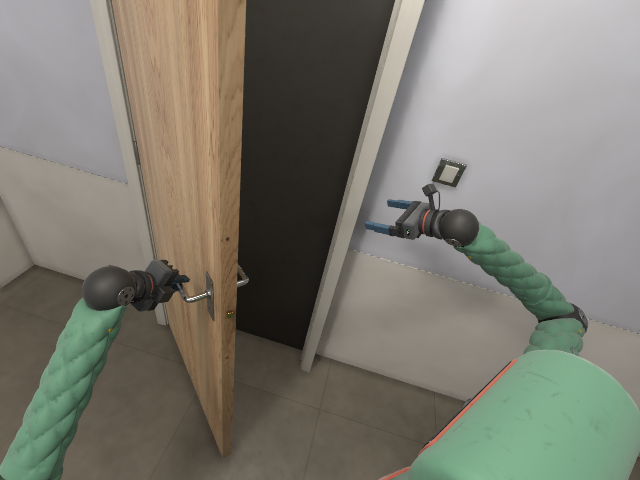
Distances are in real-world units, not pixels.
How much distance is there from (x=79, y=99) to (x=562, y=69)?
1.622m

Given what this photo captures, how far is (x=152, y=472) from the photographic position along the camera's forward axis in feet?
4.383

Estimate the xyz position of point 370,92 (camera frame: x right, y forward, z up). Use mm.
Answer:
(155, 1002, 451)

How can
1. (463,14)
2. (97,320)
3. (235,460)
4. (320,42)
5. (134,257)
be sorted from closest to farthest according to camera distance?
(97,320) < (463,14) < (320,42) < (235,460) < (134,257)

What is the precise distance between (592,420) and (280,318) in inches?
62.23

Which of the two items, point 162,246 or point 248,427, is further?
point 248,427

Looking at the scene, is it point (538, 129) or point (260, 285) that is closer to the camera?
point (538, 129)

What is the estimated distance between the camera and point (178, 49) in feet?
1.844

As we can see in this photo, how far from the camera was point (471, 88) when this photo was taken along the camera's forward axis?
3.098 feet

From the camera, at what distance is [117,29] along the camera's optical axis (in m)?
0.955

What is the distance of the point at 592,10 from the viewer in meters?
0.792

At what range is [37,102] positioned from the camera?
4.310 feet

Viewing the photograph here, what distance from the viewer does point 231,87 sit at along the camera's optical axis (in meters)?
0.477

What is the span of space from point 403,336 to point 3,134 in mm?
2059

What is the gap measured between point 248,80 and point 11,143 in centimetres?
123.1

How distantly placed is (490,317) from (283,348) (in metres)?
1.090

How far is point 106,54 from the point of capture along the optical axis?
100.1cm

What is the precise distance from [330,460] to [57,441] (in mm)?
1225

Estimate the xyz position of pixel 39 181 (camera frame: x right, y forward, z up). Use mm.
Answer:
(-1344, 1569, 280)

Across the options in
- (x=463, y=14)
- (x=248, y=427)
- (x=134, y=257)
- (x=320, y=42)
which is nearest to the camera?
(x=463, y=14)

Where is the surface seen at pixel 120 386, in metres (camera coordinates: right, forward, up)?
(-0.953, 1.564, -0.700)

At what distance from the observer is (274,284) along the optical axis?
5.288 ft

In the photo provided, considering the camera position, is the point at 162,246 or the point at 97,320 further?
the point at 162,246
